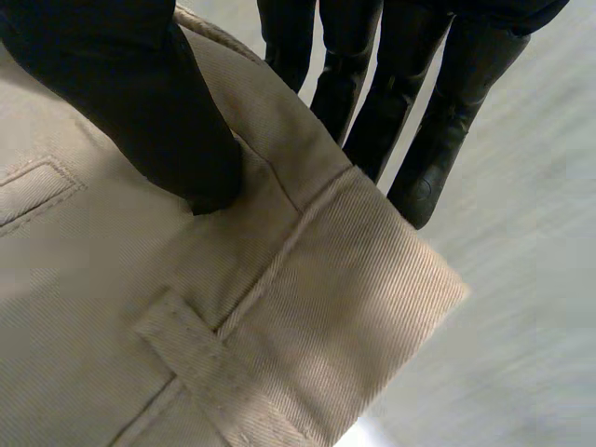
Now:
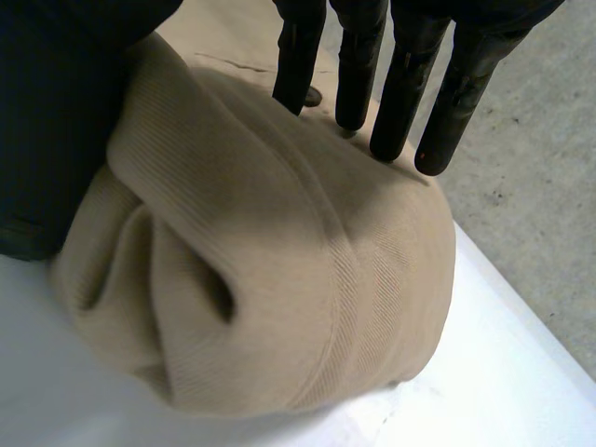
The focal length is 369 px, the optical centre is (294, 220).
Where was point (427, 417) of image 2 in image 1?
out of view
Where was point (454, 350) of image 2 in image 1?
out of view
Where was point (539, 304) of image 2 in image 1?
out of view
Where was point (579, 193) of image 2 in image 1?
[433, 356]
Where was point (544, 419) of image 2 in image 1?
out of view
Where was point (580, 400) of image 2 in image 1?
out of view
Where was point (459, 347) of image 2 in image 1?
out of view
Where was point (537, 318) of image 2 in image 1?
out of view
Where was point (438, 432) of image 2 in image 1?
out of view
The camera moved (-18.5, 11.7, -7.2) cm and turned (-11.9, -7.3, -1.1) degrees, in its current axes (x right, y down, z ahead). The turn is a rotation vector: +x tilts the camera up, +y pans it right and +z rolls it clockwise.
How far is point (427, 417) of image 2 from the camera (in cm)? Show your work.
Same point in image 1: out of view, so can't triangulate
Estimated depth ~ 16.2 cm
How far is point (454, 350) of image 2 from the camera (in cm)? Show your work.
Same point in image 1: out of view, so can't triangulate
Estimated depth ~ 23.3 cm
